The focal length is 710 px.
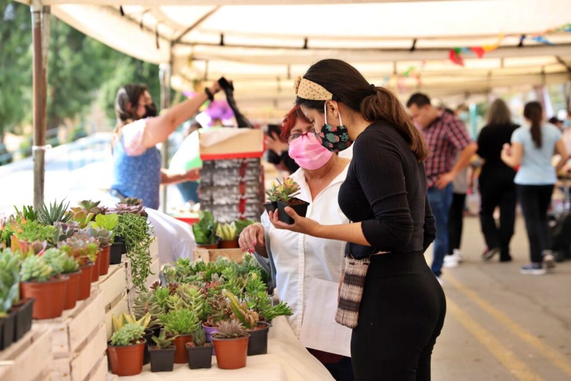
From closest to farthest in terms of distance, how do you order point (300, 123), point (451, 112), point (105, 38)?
point (300, 123), point (105, 38), point (451, 112)

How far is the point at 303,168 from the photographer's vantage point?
3.37 meters

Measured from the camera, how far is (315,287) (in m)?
3.20

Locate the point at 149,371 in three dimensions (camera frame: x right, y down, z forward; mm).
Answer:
(-452, 601, 2365)

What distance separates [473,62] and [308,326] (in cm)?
750

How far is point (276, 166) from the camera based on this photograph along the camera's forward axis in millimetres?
6484

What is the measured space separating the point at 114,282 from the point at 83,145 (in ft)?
59.0

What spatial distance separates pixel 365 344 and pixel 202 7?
4.17m

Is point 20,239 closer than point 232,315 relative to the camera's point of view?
Yes

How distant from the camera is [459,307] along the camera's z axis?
6.89 metres

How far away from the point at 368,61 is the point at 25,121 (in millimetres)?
25562

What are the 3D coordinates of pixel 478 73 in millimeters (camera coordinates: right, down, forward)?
(2743, -1658, 10078)

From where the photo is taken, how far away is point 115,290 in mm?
2537

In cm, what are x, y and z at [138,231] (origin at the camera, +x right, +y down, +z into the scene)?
(-60, 17, 290)

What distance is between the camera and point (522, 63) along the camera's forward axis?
31.9ft

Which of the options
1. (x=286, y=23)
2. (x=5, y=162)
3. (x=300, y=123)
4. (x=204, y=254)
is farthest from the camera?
(x=5, y=162)

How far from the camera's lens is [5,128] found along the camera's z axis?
27.8 metres

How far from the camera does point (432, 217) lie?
2762 millimetres

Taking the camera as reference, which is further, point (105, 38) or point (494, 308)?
point (494, 308)

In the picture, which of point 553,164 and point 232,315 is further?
point 553,164

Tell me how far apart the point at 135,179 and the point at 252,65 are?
16.1 feet

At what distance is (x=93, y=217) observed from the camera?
291cm

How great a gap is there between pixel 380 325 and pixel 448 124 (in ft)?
18.1
